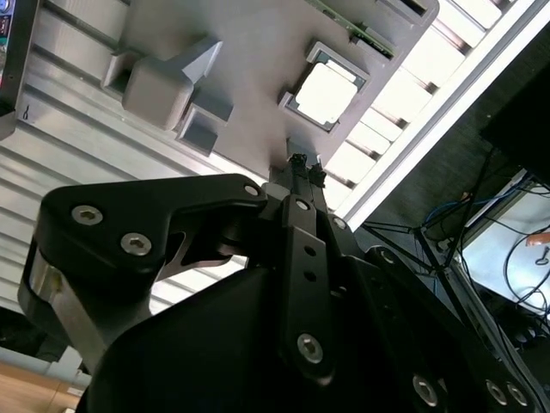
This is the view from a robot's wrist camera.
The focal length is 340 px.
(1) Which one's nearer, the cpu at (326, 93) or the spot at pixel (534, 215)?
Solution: the cpu at (326, 93)
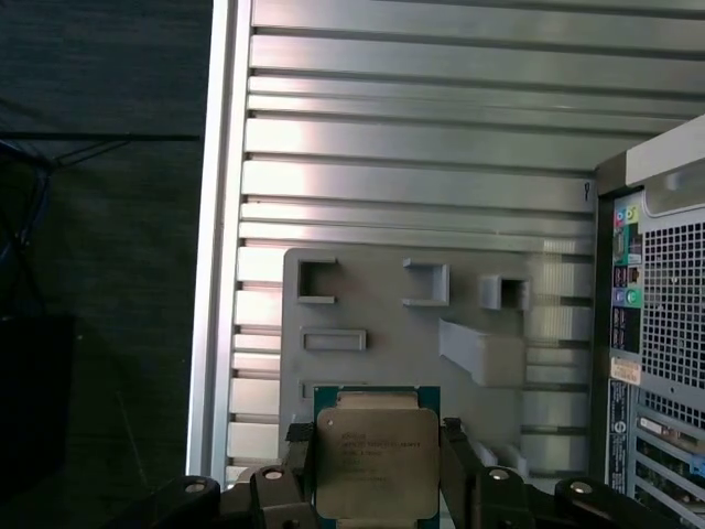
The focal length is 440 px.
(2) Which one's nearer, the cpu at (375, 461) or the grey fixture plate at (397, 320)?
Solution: the cpu
